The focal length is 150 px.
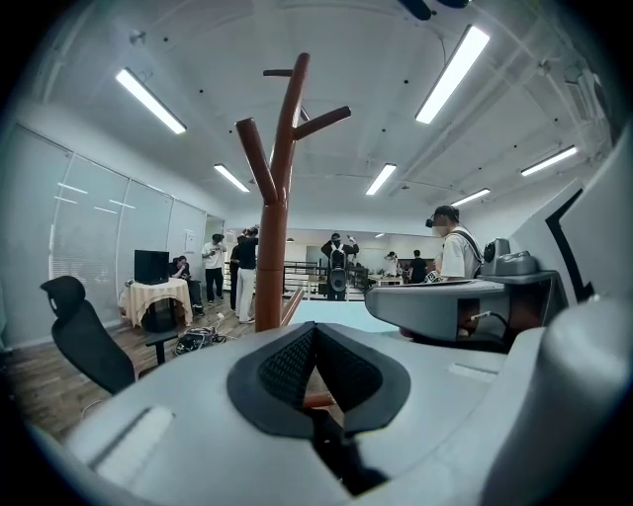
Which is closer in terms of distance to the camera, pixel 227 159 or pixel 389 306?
pixel 389 306

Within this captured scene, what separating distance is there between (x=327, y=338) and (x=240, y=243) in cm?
284.0

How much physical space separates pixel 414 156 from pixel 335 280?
321.7 centimetres

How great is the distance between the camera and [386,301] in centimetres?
9.6

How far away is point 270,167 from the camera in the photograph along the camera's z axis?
0.552 ft

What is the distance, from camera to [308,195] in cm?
449.9

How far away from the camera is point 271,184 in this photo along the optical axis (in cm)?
14.9

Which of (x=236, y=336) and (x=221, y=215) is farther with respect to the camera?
(x=221, y=215)

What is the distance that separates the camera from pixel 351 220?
4.500 meters

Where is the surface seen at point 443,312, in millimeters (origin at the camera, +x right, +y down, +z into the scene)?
(67, 33, 62)

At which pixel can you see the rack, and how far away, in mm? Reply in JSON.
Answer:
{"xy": [272, 248], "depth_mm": 163}

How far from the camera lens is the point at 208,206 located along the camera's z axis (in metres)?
3.427

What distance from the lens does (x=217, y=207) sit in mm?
3810

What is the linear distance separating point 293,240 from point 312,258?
0.845 meters

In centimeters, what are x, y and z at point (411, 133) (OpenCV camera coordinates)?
(177.1, -219.7, 207.6)

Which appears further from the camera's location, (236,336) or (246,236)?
(246,236)

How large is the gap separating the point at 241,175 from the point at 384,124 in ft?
12.064

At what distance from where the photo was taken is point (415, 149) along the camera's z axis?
2442 millimetres
